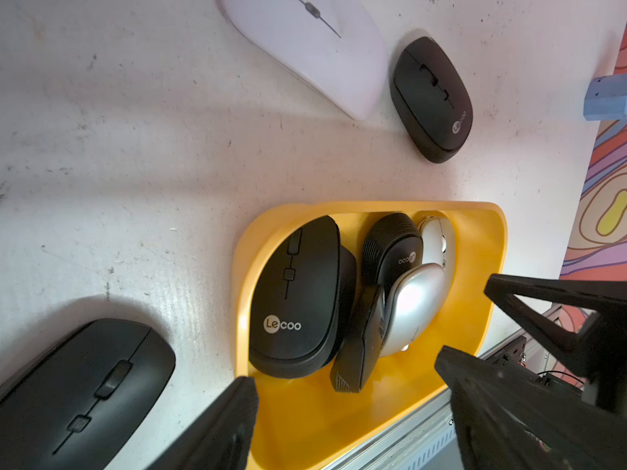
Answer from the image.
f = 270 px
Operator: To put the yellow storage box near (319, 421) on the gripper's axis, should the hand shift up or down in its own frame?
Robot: Down
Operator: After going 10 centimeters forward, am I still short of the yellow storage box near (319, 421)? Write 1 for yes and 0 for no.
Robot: 0
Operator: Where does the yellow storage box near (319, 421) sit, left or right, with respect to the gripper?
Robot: Left
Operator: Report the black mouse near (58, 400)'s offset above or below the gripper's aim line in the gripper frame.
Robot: Down: 2.9 centimeters
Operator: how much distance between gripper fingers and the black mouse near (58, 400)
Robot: 13.7 centimeters
